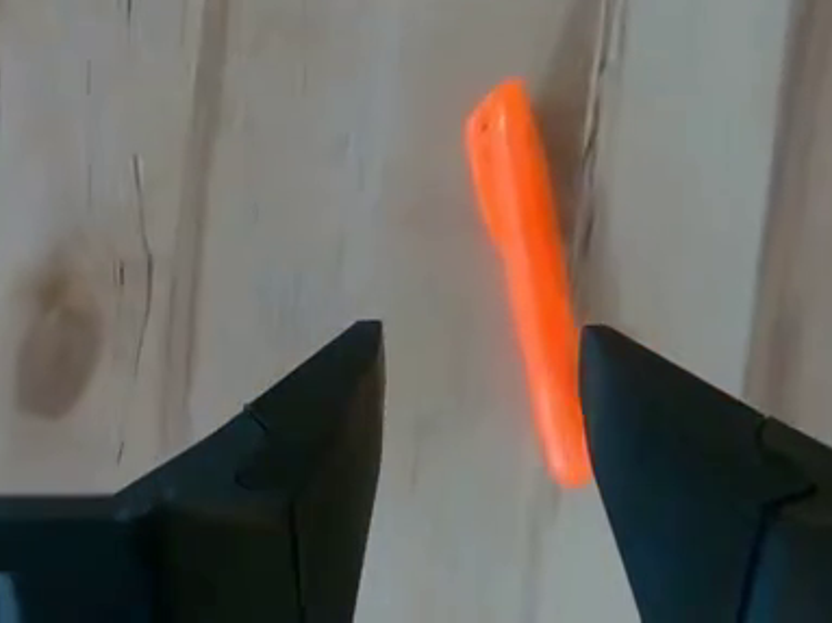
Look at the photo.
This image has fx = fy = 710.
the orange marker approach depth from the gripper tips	3.0 cm.
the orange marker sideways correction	0.8 cm to the right.
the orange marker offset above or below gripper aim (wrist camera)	0.3 cm up.
